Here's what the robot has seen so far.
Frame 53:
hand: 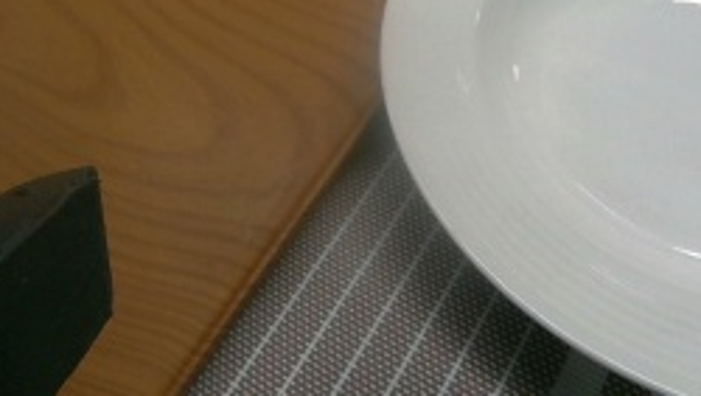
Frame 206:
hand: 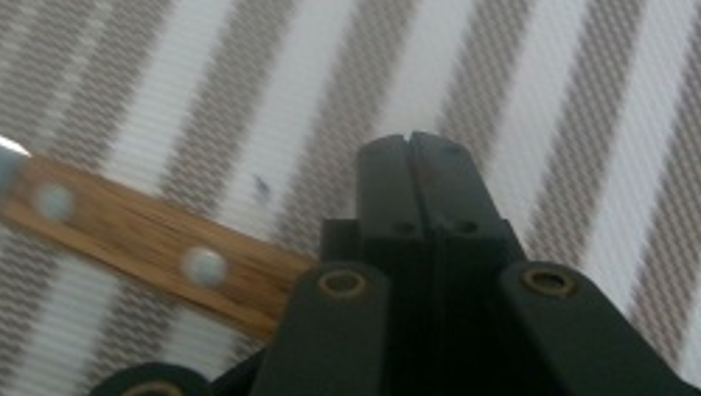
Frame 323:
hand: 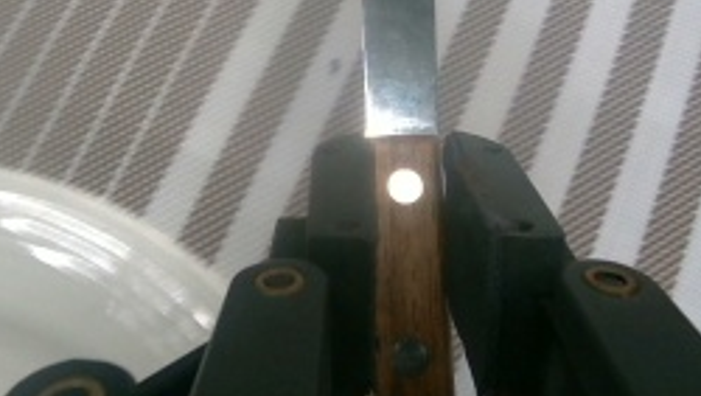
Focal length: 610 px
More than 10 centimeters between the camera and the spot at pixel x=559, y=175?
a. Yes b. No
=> a
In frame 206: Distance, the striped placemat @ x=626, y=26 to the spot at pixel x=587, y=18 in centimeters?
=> 1.0 centimeters
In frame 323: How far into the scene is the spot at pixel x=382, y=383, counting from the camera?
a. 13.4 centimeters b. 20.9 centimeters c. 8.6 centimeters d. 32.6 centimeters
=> c
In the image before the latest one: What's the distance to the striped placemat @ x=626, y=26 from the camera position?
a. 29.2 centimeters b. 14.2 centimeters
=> b
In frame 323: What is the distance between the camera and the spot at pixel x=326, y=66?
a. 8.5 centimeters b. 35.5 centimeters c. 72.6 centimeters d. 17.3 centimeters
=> d
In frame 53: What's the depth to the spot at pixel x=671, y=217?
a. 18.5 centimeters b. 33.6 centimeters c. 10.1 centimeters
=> a
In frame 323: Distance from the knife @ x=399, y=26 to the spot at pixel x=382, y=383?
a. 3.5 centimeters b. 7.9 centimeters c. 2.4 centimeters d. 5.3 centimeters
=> d
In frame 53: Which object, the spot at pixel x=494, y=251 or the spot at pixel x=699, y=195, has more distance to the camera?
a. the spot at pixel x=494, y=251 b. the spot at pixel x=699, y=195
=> b
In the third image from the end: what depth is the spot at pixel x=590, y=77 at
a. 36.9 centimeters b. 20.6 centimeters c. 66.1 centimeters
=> b
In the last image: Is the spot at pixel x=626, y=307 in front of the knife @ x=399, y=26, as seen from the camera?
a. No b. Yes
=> b
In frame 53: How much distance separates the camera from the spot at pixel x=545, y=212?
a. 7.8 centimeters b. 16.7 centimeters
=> b
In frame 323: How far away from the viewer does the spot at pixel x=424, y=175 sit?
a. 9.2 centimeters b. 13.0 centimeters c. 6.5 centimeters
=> a
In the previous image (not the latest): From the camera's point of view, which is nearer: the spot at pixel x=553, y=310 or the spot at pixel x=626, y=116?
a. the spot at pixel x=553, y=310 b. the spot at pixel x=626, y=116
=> a
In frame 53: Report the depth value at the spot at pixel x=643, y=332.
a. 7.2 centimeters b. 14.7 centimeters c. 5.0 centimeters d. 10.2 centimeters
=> b
